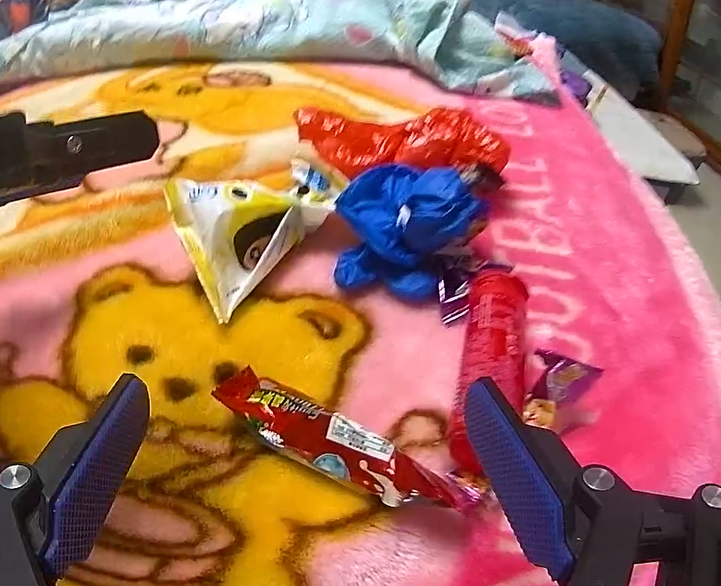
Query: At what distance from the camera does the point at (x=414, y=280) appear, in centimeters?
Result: approx. 23.3 cm
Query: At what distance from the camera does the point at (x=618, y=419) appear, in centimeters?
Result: approx. 19.2 cm
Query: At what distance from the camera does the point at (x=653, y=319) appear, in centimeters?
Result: approx. 23.9 cm
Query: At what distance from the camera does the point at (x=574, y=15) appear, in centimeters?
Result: approx. 139.9 cm
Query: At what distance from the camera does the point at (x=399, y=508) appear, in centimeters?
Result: approx. 15.9 cm
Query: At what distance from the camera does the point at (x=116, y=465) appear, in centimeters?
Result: approx. 9.0 cm
